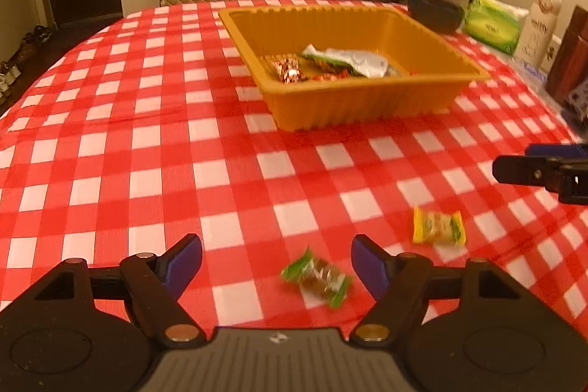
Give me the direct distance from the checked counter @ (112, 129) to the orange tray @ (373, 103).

25.8 centimeters

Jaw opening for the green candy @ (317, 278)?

2.2 centimeters

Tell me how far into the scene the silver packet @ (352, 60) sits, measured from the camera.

36.5 centimeters

